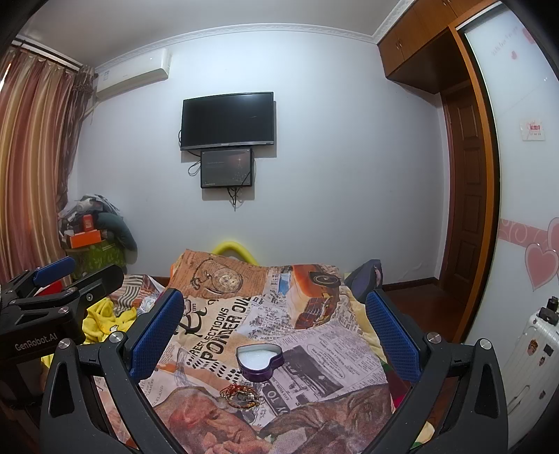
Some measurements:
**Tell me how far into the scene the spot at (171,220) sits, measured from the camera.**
The camera sees the spot at (171,220) at a depth of 1.662 metres.

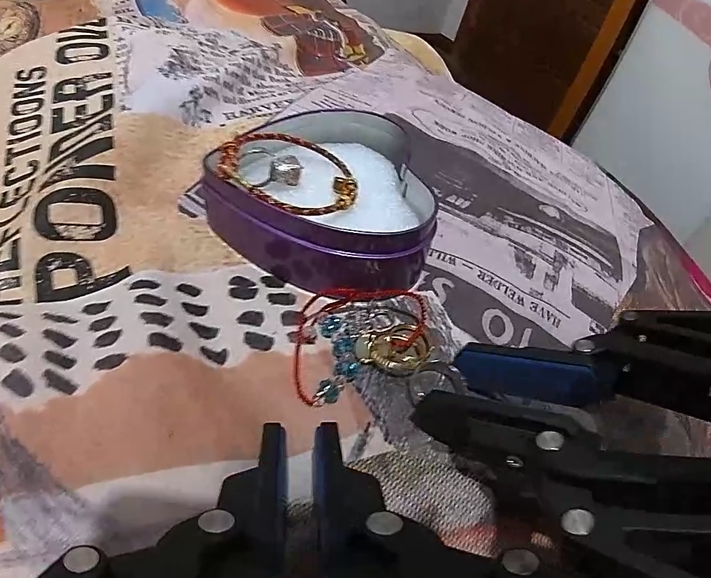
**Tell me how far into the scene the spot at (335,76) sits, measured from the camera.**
The camera sees the spot at (335,76) at a depth of 0.320 metres.

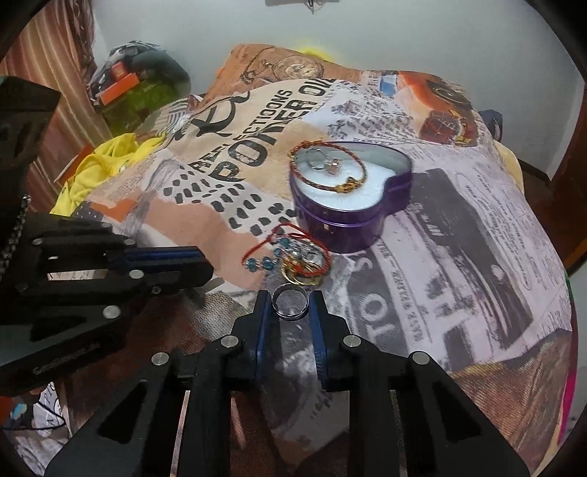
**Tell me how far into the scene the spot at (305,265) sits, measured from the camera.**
The camera sees the spot at (305,265) at a depth of 0.142 metres.

